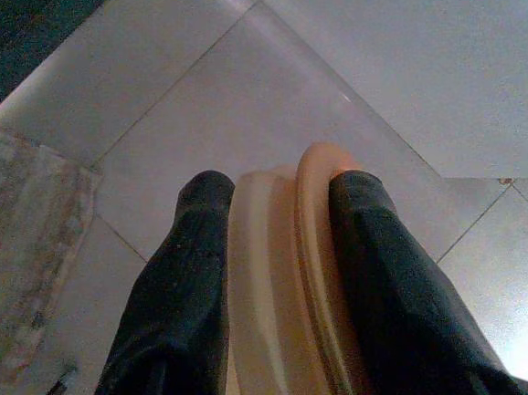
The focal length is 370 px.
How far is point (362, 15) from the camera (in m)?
0.49
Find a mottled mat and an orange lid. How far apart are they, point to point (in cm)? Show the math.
Mottled mat: at (14, 259), depth ~ 66.4 cm
Orange lid: at (283, 259), depth ~ 7.0 cm
Difference across the image ~ 45.6 cm
Depth difference = 66.4 - 7.0 = 59.4 cm
Distance = sqrt(difference across the image**2 + depth difference**2) = sqrt(45.6**2 + 59.4**2) = 74.9 cm
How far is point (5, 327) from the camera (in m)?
0.66
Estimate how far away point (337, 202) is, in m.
0.08
